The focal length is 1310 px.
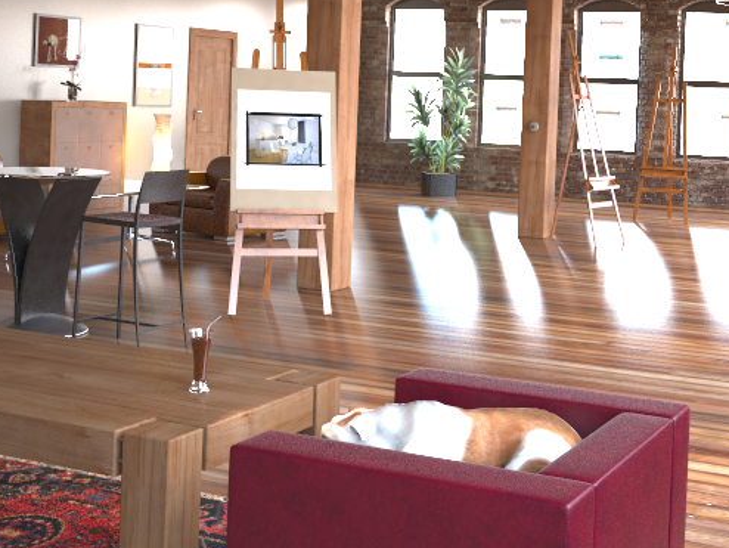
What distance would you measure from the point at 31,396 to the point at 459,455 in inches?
49.1

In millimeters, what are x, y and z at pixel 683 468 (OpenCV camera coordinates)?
(905, 548, 3749)

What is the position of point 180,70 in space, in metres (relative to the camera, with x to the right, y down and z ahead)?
(-2.20, -2.44, 15.66)

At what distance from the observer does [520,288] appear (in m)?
9.90

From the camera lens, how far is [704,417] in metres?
6.12

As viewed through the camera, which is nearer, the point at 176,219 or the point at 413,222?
the point at 176,219

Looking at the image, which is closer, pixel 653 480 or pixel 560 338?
pixel 653 480

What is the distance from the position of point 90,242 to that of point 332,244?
2.47m

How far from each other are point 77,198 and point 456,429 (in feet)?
14.8

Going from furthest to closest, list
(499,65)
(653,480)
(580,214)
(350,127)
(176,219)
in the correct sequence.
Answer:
(499,65)
(580,214)
(350,127)
(176,219)
(653,480)

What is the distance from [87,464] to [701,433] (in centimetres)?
317

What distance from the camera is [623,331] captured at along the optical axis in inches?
325

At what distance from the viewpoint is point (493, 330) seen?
816cm

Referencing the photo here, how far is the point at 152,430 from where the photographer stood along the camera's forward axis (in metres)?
3.52

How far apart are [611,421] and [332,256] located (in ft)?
19.6

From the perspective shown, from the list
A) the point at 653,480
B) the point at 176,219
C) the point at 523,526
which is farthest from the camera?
the point at 176,219

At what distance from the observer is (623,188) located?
58.4 ft

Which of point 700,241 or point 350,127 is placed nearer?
point 350,127

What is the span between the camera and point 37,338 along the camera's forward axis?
4.66m

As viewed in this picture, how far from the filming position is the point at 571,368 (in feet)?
23.3

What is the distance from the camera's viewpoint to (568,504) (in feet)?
9.36

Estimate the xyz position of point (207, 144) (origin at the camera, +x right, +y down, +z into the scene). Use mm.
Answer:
(-1955, -1621, 16351)

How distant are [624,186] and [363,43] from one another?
4556 mm
